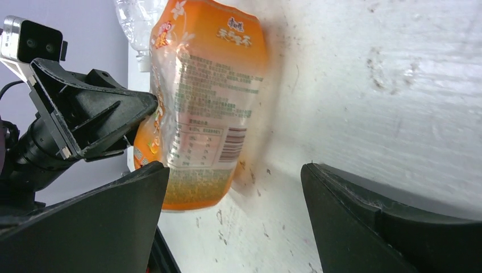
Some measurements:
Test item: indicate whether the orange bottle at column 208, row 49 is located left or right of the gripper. left
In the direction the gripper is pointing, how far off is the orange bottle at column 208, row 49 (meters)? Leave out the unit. 0.051
